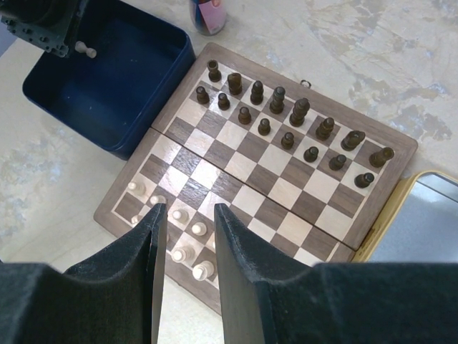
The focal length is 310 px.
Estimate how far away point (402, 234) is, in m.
0.353
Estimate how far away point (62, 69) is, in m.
0.473
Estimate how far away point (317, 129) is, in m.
0.363
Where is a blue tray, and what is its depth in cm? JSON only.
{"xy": [104, 93], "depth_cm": 46.2}
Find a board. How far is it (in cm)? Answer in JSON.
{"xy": [315, 190], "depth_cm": 35.8}
